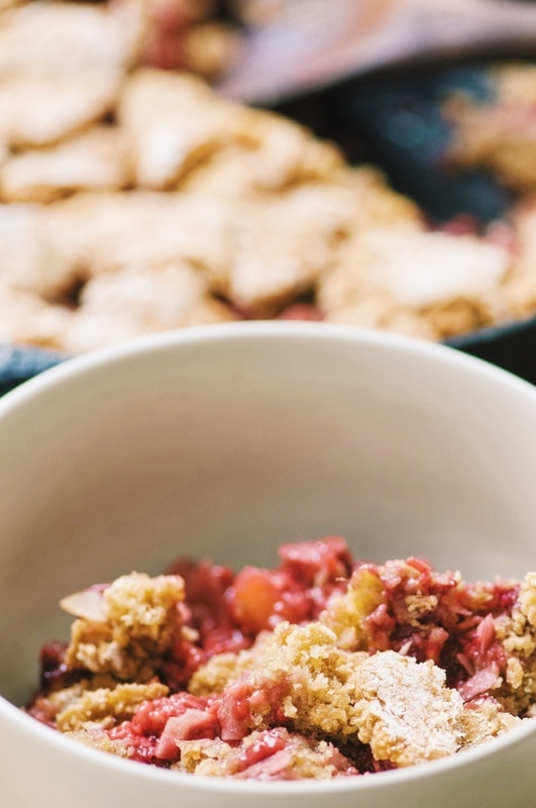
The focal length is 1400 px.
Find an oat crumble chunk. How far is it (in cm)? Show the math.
Pixel: (126, 626)
Endpoints: (71, 669), (183, 584)
Apparent size = sqrt((183 - 71)^2 + (669 - 584)^2) = 141 px
Real size ≈ 2.9 cm
Distance from the camera = focal length * real size / apparent size = 1400 * 2.9 / 141 = 28.8 cm
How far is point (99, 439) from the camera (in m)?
0.309
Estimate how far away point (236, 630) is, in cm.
30.4
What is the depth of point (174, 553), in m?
0.323
